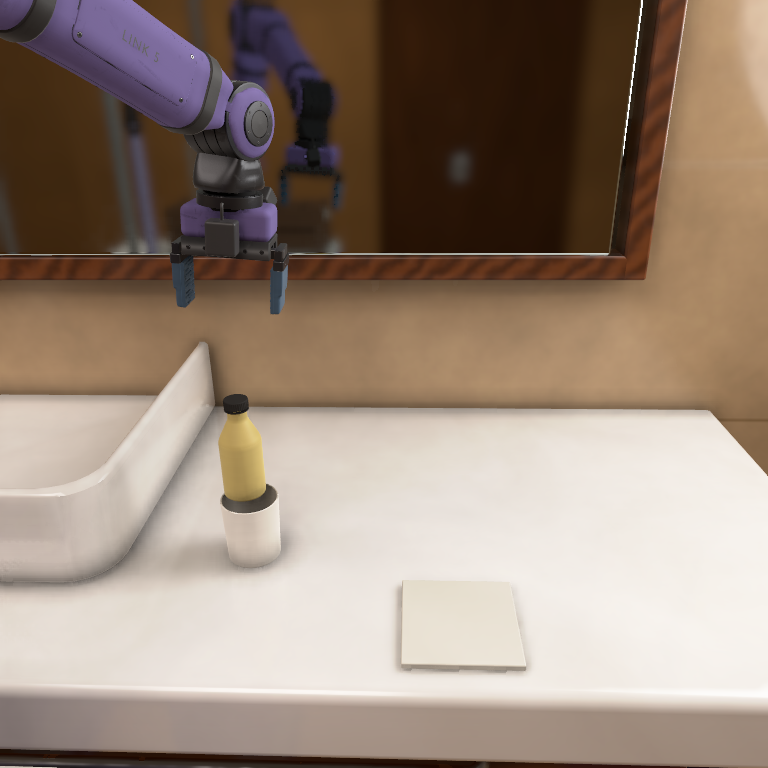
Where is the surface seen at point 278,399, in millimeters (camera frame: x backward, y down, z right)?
(-1274, 29, -196)

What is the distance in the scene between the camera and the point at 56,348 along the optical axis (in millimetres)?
1248

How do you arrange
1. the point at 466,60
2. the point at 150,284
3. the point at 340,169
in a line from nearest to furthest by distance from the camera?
1. the point at 466,60
2. the point at 340,169
3. the point at 150,284

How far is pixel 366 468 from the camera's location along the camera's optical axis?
3.532ft

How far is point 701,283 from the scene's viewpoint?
115.6 cm

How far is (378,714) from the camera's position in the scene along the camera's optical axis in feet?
2.266

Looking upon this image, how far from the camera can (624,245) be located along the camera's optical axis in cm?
107.8

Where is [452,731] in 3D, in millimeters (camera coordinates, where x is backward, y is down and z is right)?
(-697, 354, 70)

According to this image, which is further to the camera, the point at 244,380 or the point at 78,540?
the point at 244,380

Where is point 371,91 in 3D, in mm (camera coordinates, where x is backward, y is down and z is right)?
(-993, -425, -18)

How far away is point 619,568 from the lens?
85.3 centimetres

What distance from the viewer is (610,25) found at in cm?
94.8

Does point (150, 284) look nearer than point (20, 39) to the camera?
No

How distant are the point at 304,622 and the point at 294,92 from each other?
2.398 feet

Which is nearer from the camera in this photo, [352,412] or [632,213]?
[632,213]

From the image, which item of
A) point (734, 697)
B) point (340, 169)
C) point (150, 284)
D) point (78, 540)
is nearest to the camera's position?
point (734, 697)

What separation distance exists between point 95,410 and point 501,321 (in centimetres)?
73.9

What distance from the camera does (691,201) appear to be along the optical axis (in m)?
1.102

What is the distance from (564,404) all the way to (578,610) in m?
0.532

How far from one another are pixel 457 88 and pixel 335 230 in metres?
0.275

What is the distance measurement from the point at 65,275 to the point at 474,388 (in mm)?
725

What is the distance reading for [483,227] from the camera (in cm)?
106.7

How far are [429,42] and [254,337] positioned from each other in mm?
560
